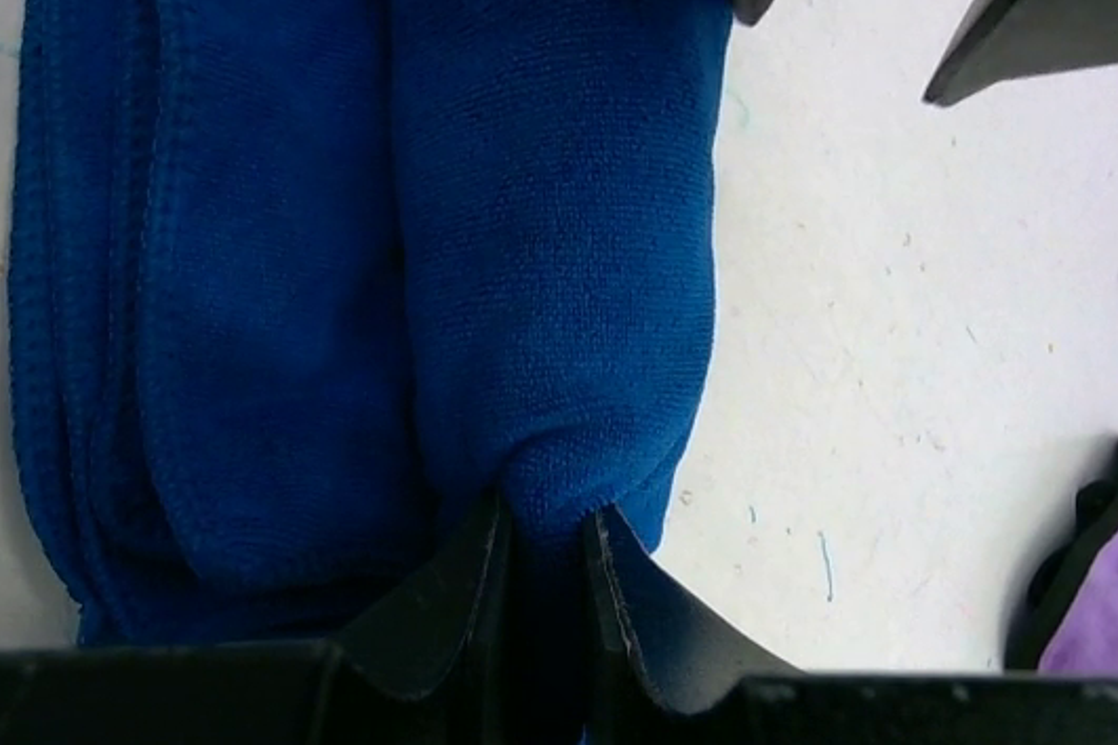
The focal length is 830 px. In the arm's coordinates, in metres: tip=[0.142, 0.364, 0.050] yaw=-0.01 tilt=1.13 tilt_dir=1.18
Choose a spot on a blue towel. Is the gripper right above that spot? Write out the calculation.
Blue towel: pixel (363, 232)
Spot straight below the gripper: (433, 512)
Error right in the image ≈ -0.029 m
Error up in the image ≈ 0.052 m
Image right, in the arm's axes = (cos(yaw), sin(yaw)) = (cos(-0.01), sin(-0.01)) = (1.000, -0.010)
Image up, in the arm's axes = (-sin(yaw), cos(yaw)) = (0.010, 1.000)
Move = error right * image right + error up * image up = -0.029 * (1.000, -0.010) + 0.052 * (0.010, 1.000) = (-0.028, 0.052) m
New position = tip + move = (0.142, 0.364) + (-0.028, 0.052) = (0.114, 0.416) m
Length of the move = sqrt((-0.028)^2 + 0.052^2) = 0.059 m
Lined up (within 0.02 m)? 0.059 >= 0.02, so no
